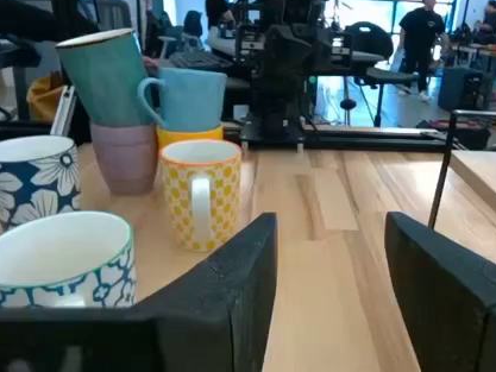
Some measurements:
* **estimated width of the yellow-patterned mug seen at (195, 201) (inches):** 2.9
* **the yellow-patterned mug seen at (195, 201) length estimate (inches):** 4.8
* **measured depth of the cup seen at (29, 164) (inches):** 14.3
